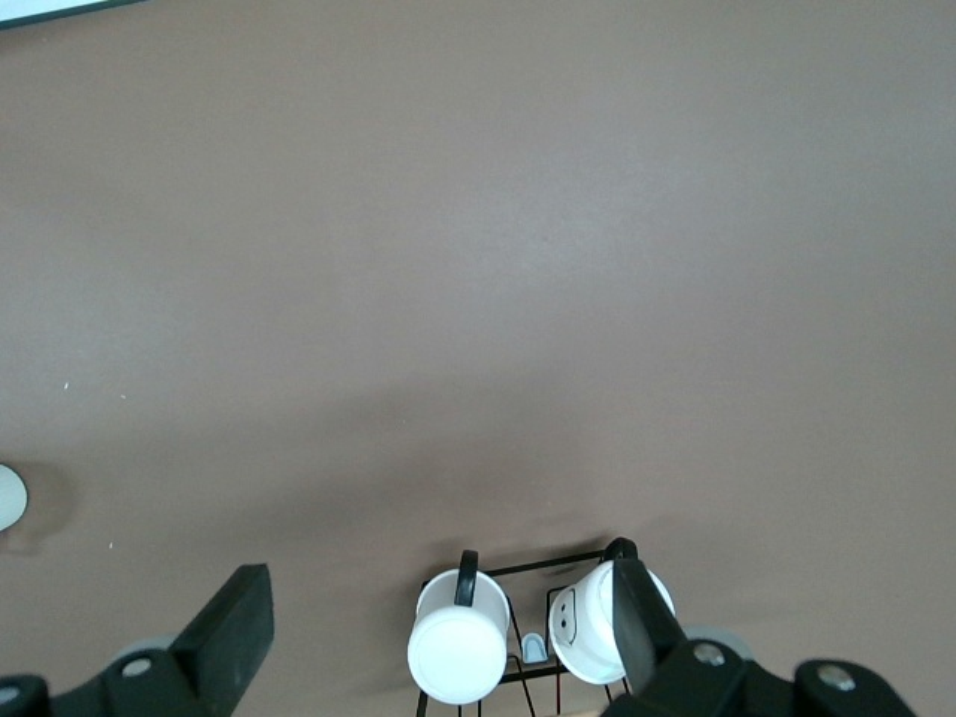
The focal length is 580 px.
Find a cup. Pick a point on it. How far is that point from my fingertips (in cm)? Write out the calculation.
Where the fingertips would meet: pixel (443, 571), depth ≈ 16.4 cm
Cup: pixel (463, 613), depth ≈ 51.2 cm
Forward = object depth − fingertip depth = 51.2 − 16.4 = 34.8 cm
Right of the fingertips ≈ -0.5 cm
Down from the fingertips ≈ 16.5 cm
Total distance = √(forward² + right² + down²) = √(34.8² + (-0.5)² + 16.5²) = 38.5 cm
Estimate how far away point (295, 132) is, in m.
0.59
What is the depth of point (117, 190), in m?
0.60
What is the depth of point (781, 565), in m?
0.64
